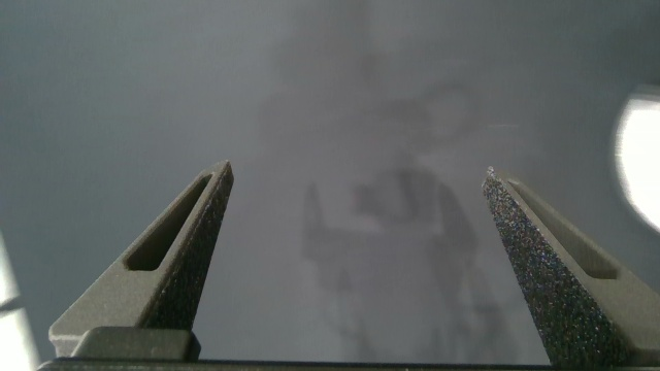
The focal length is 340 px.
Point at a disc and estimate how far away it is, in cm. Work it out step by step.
Position in the image: (642, 155)
Edge pixels: (636, 88), (636, 213)
Size in the image = 213 − 88 = 125 px
True size ≈ 8.5 cm
Distance = focal length × true size / size in the image = 340 × 8.5 / 125 = 23.1 cm
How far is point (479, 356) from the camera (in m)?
0.25
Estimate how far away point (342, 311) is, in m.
0.27
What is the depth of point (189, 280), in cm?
8.6
